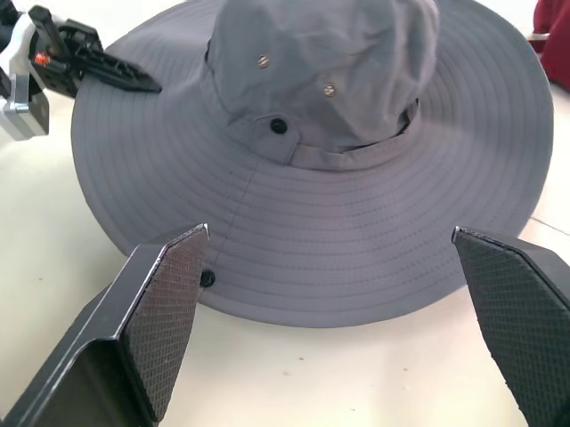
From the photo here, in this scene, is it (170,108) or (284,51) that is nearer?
(284,51)

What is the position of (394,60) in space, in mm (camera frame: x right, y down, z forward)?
(50, -68, 154)

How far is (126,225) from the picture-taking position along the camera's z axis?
18.0cm

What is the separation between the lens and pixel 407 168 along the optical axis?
0.194 metres

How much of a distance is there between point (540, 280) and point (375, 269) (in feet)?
0.339

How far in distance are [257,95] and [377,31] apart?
0.061 meters

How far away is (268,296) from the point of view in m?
0.163

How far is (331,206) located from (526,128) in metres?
0.125

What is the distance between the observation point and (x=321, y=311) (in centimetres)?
15.9

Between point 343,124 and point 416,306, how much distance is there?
0.303 feet

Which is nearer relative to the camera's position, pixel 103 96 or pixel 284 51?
pixel 284 51

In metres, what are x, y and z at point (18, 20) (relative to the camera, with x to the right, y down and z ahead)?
(-0.170, -0.125, 0.225)

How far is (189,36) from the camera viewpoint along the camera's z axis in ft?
0.831

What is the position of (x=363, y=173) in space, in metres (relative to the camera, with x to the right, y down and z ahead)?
(0.045, -0.022, 0.192)

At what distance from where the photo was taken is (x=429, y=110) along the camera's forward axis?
21.2 centimetres

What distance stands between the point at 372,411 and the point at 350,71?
0.165 m

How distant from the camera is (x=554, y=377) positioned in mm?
64

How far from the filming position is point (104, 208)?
18.3 centimetres

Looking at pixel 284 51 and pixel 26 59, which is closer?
pixel 284 51

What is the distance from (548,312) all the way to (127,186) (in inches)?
7.32

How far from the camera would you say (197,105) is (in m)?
0.211
